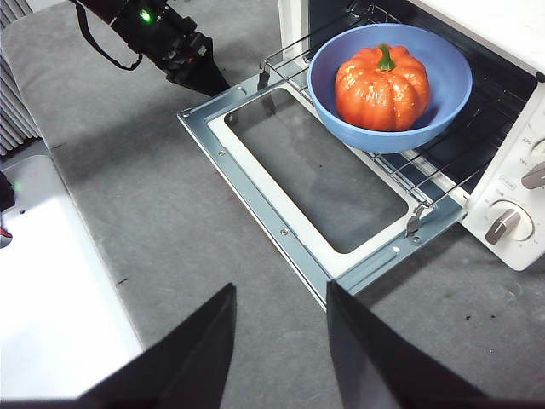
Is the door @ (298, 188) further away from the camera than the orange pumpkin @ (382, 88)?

Yes.

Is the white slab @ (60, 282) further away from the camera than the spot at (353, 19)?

No.

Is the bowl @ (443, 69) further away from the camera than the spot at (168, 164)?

No.

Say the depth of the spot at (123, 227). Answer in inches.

~16.8 inches.

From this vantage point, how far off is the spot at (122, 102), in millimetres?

~533 millimetres.

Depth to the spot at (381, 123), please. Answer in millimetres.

~325 millimetres.

